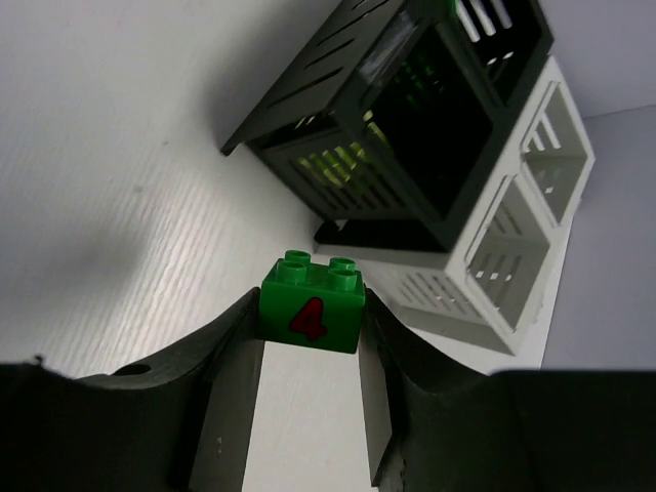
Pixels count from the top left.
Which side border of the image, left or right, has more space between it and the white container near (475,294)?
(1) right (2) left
2

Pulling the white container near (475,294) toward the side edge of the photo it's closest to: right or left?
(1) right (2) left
1

